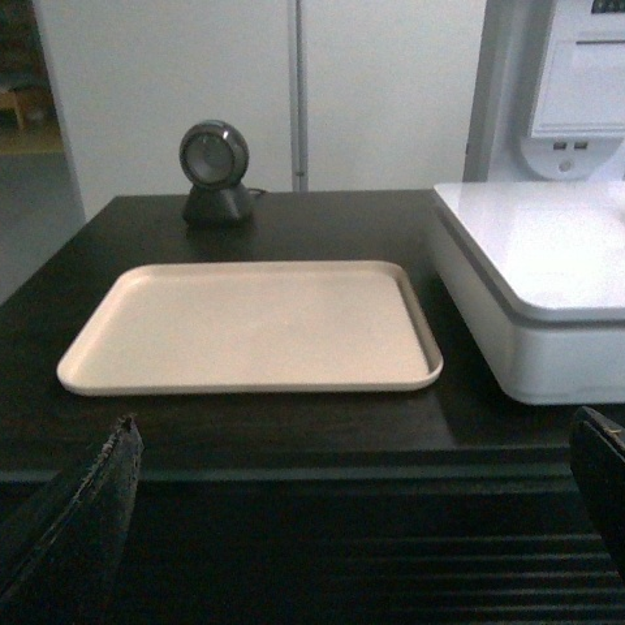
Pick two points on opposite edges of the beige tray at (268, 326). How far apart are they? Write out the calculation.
Physical span ≈ 30.4 cm
Edges: (83, 330), (428, 324)
Span in pixels = sqrt((428 - 83)^2 + (330 - 324)^2) = 345 px
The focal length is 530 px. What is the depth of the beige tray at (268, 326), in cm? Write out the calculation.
Distance = focal length * physical span / span in pixels = 530 * 30.4 / 345 = 46.7 cm
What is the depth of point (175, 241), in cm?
67.2
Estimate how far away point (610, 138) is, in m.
0.593
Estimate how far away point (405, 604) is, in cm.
39.8
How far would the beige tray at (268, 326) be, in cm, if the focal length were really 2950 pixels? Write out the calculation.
Distance = focal length * physical span / span in pixels = 2950 * 30.4 / 345 = 259.9 cm
